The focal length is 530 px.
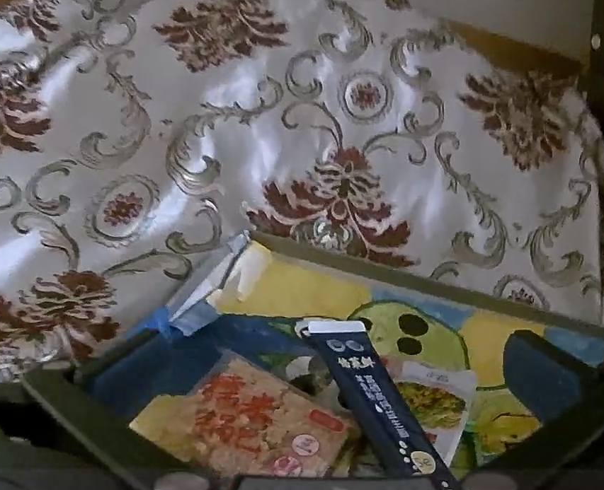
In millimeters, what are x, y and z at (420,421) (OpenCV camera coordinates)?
(74, 113, 315)

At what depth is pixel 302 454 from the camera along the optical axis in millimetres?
274

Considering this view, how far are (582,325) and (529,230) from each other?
0.523 feet

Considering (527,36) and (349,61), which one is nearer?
(349,61)

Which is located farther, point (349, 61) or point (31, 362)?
point (349, 61)

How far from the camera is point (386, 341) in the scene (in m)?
0.407

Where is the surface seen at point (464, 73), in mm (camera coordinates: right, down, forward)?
(209, -221, 631)

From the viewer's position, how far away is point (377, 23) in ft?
2.111

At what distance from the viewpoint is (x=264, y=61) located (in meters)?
0.573

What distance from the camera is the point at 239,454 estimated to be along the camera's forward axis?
27.1 centimetres

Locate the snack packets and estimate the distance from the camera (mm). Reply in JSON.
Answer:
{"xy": [253, 431], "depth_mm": 284}

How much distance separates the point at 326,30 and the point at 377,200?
0.247 m

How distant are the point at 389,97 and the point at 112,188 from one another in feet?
1.075

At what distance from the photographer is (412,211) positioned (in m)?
0.530

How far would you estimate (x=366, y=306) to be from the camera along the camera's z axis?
433 mm

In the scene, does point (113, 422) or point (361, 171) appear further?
point (361, 171)

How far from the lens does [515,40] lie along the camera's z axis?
0.905 metres

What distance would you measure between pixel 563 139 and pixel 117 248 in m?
0.562
